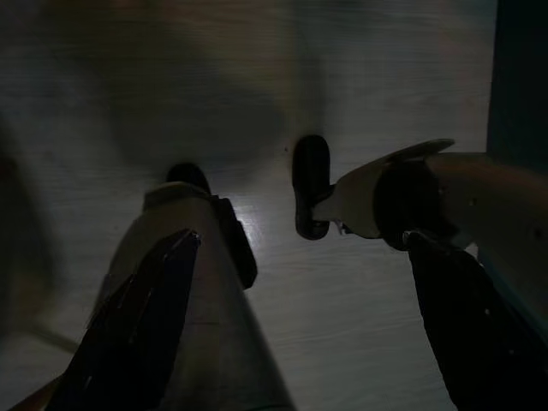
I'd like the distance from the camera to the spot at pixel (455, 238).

approx. 0.272m

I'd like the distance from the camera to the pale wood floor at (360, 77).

approx. 0.623m

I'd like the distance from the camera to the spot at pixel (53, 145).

approx. 0.527m

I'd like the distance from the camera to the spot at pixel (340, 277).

approx. 0.704m

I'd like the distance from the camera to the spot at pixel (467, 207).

approx. 0.250m

